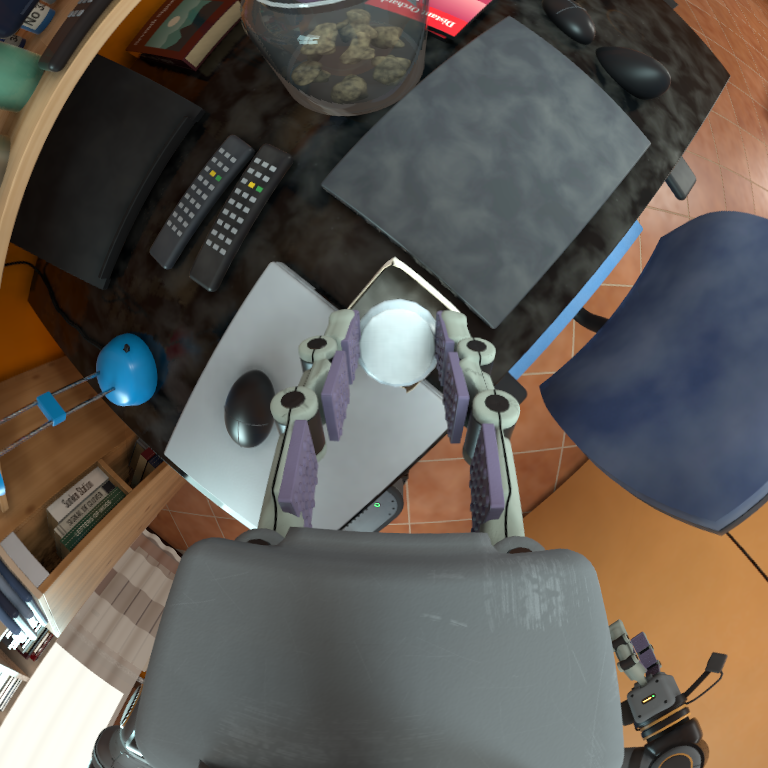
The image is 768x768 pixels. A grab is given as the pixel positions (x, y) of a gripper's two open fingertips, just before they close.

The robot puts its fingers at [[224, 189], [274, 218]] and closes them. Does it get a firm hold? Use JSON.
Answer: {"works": false, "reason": "blocked"}

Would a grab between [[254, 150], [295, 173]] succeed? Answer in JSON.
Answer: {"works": false, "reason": "off_balance"}

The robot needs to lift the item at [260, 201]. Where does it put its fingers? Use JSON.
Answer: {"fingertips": [[220, 207], [259, 230]]}

